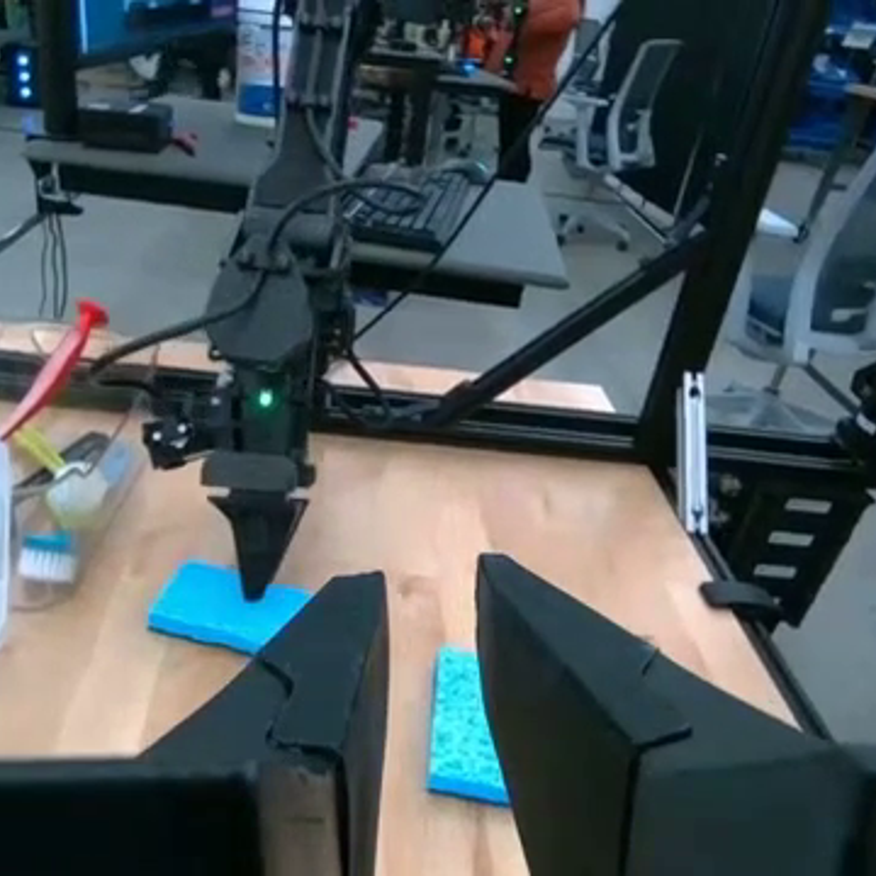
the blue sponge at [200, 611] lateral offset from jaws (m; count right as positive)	-0.110
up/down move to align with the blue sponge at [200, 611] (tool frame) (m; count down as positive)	0.227
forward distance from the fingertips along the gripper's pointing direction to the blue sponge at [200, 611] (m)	0.357
